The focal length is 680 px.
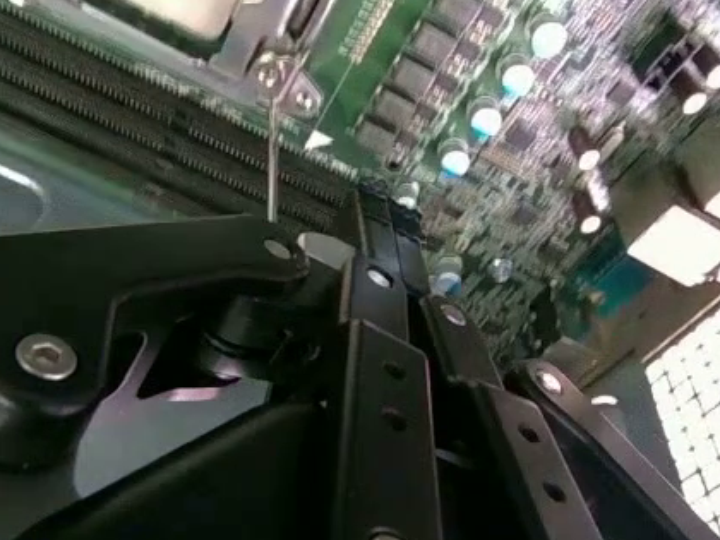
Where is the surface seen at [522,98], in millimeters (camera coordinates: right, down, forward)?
(44, -46, 187)

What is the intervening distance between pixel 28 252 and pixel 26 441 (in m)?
0.025

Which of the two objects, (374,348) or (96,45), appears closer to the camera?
(374,348)

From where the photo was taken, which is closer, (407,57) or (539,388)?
(539,388)

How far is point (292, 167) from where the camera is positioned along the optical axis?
20.5 centimetres

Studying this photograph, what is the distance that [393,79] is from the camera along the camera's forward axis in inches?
7.12

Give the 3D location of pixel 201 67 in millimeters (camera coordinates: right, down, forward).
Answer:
(-44, -56, 185)

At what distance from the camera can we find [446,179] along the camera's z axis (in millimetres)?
205

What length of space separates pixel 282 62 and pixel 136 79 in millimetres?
44

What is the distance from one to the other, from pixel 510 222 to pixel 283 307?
123mm

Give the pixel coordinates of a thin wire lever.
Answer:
(273, 150)

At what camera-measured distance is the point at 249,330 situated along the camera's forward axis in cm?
10.6

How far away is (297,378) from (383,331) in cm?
1.5

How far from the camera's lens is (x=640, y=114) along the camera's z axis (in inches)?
7.41

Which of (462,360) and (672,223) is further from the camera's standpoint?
(672,223)

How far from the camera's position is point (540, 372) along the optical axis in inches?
4.79

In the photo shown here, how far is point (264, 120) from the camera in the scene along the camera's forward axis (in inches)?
7.74

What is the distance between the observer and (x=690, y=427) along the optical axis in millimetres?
174
